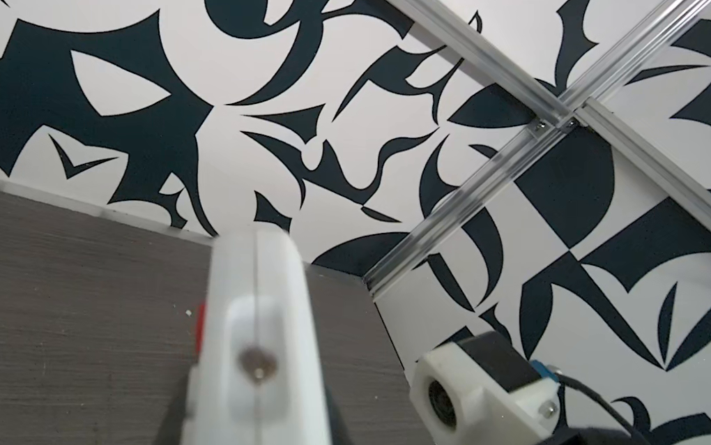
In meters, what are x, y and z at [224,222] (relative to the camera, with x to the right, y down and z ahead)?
(-0.197, 0.000, 0.692)

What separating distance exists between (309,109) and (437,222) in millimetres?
372

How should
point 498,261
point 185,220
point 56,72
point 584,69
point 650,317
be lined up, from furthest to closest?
point 498,261 → point 584,69 → point 650,317 → point 185,220 → point 56,72

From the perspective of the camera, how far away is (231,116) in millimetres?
562

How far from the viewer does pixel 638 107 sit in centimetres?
74.8

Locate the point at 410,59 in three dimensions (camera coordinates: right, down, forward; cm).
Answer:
(7.0, -20.0, 61.8)

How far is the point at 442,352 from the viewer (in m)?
0.246

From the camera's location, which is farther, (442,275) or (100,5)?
(442,275)

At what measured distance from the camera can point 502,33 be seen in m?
0.646

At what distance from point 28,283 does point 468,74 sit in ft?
1.961

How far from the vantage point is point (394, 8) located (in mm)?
549

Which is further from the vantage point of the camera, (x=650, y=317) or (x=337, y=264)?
(x=337, y=264)

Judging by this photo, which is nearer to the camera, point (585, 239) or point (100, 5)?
point (100, 5)

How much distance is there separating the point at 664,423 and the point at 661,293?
0.451 feet

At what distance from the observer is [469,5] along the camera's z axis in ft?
1.933

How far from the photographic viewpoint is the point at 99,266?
0.499m

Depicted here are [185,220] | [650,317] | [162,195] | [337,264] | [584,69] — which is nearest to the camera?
[162,195]

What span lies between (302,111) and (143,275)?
0.279m

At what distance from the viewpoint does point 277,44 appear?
0.518 m

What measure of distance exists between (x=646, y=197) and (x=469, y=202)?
23.4 centimetres

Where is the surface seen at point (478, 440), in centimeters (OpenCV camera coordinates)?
(4.9, 8.5, 23.8)

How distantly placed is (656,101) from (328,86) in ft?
1.503

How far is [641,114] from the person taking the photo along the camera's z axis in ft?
2.441
